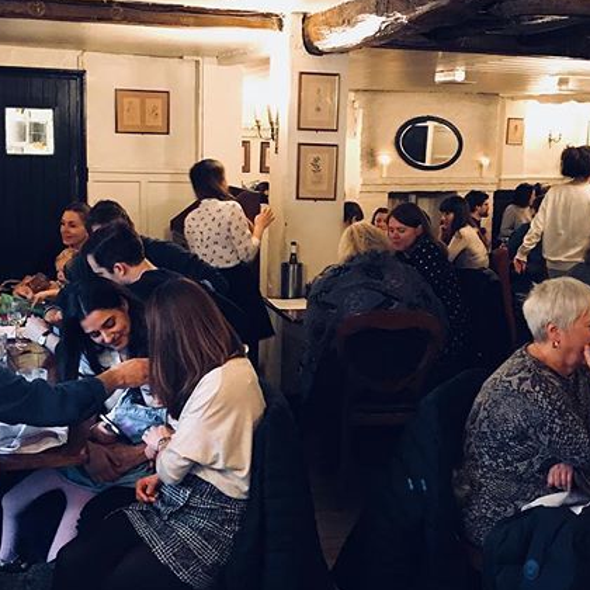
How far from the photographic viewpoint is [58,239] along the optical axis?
795cm

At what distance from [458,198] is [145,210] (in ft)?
9.49

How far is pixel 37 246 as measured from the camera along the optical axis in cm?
813

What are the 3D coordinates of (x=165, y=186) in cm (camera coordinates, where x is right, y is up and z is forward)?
(-107, 90, 823)

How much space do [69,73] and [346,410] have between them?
4654 mm

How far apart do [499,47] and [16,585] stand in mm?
4894

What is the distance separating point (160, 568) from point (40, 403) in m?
0.54

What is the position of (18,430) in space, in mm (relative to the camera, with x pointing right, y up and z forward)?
(-782, -384, 2847)

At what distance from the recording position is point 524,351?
2.73 meters

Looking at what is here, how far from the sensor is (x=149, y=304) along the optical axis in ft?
8.90

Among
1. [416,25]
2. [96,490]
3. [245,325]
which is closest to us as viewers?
[96,490]

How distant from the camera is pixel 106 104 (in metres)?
8.01

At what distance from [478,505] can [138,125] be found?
19.6 feet

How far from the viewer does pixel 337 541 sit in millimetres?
3922

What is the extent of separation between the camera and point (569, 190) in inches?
249

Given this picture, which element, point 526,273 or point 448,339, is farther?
point 526,273

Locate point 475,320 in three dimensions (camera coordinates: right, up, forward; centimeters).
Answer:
(104, -15, 564)

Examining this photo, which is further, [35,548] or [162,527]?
[35,548]

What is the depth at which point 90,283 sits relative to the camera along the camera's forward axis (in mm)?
3784

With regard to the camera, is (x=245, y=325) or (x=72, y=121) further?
(x=72, y=121)

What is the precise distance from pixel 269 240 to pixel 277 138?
63 cm

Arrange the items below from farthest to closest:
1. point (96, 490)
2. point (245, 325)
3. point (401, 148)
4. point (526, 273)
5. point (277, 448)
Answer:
point (401, 148), point (526, 273), point (245, 325), point (96, 490), point (277, 448)

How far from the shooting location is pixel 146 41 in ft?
22.9
